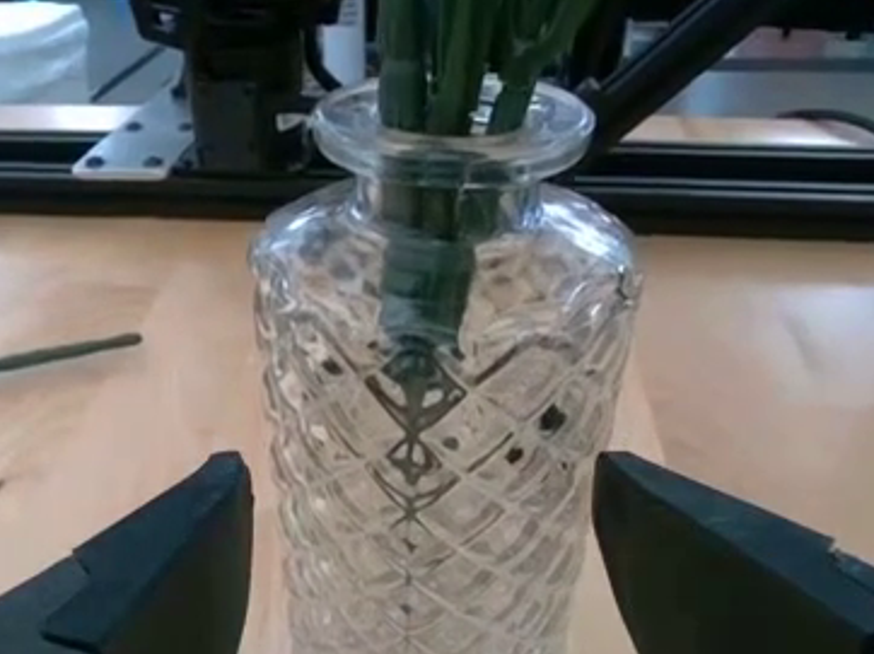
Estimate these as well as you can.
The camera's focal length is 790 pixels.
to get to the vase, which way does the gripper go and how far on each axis right: 0.1 inches, up: 1.3 inches and back: 0.1 inches
